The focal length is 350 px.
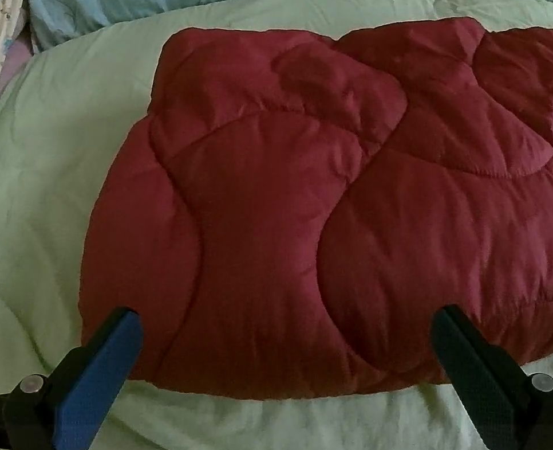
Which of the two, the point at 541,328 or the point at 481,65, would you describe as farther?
the point at 481,65

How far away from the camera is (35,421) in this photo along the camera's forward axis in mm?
54

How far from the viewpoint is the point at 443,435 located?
0.184 metres

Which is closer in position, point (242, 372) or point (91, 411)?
point (91, 411)

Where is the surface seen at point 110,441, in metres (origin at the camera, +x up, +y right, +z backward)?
(-0.167, -0.126, -0.213)

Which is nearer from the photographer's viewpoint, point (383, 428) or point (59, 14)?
point (383, 428)

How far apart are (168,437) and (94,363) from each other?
18.1cm

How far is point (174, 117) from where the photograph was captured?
262 mm

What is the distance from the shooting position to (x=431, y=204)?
0.596 ft

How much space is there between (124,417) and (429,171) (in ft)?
0.889

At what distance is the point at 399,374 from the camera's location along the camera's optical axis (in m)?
0.175

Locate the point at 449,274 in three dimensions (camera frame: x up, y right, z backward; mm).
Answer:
(-26, 87, -164)

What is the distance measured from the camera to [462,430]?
18.2 cm

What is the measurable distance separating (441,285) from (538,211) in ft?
0.241

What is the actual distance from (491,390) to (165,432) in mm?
226

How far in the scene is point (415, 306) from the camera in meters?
0.164

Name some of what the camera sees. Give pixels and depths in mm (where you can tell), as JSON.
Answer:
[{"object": "pale green bed sheet", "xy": [281, 446], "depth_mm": 205}, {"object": "dark red quilted padded garment", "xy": [373, 205]}]

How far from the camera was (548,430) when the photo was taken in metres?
0.047
